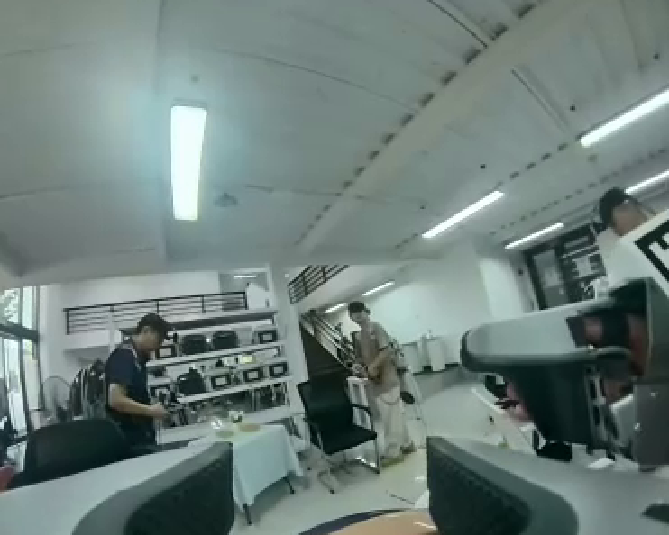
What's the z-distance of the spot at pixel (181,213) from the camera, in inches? It's roughly 80.9 in from the lens.
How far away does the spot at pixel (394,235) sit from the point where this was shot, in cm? Looks like 451.8 cm.
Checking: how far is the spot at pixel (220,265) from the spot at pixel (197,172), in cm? About 203.5 cm apart.
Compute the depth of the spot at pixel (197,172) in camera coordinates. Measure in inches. Close to 66.8 in.
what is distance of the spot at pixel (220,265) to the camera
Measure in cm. Depth: 353.4 cm.
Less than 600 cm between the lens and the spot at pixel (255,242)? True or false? true
